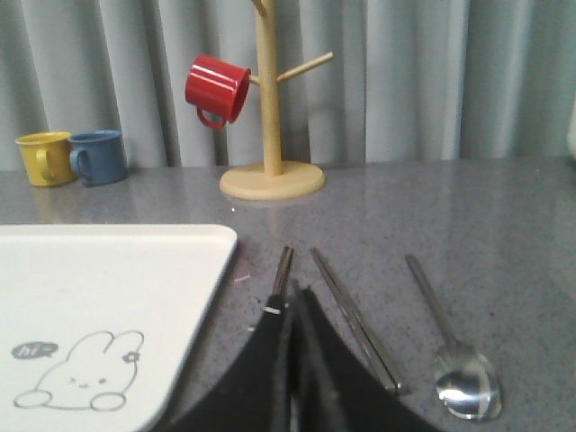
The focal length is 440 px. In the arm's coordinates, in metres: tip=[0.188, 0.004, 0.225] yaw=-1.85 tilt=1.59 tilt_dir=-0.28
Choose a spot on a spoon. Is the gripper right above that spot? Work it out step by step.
Spoon: pixel (469, 391)
Spot straight below the gripper: below the image
Error right in the image ≈ 0.089 m
Error up in the image ≈ 0.104 m
Image right, in the arm's axes = (cos(yaw), sin(yaw)) = (cos(-1.85), sin(-1.85)) = (-0.276, -0.961)
Image up, in the arm's axes = (-sin(yaw), cos(yaw)) = (0.961, -0.276)
Move = error right · image right + error up · image up = 0.089 · (-0.276, -0.961) + 0.104 · (0.961, -0.276) = (0.075, -0.114) m
New position = tip + move = (0.188, 0.004) + (0.075, -0.114) = (0.263, -0.110) m
Distance to move = √(0.075² + (-0.114)²) = 0.136 m
Lined up (within 0.02 m)? 0.136 ≥ 0.02, so no
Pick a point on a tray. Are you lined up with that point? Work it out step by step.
Tray: pixel (104, 303)
Spot straight below the gripper: below the image
Error right in the image ≈ -0.158 m
Error up in the image ≈ 0.207 m
Image right, in the arm's axes = (cos(yaw), sin(yaw)) = (cos(-1.85), sin(-1.85)) = (-0.276, -0.961)
Image up, in the arm's axes = (-sin(yaw), cos(yaw)) = (0.961, -0.276)
Move = error right · image right + error up · image up = -0.158 · (-0.276, -0.961) + 0.207 · (0.961, -0.276) = (0.243, 0.095) m
New position = tip + move = (0.188, 0.004) + (0.243, 0.095) = (0.431, 0.099) m
Distance to move = √(0.243² + 0.095²) = 0.261 m
Lined up (within 0.02 m)? 0.261 ≥ 0.02, so no
